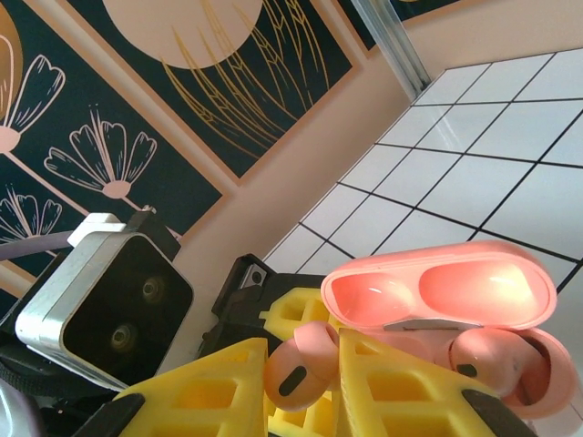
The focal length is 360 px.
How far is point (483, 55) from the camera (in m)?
0.590
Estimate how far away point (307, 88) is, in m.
0.669
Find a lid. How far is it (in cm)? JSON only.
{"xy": [475, 282], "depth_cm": 8.8}
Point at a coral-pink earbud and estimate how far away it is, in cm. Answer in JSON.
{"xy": [301, 370], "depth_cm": 8.3}
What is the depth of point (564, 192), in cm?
34.1
